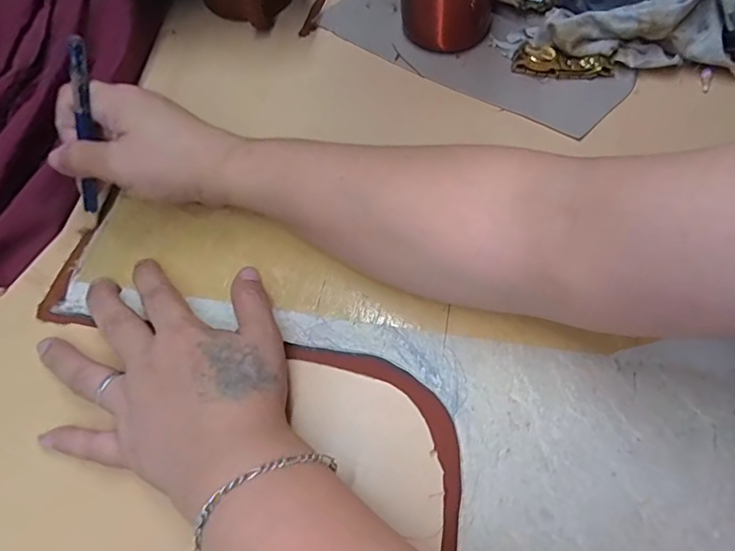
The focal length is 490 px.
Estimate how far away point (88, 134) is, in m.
0.276
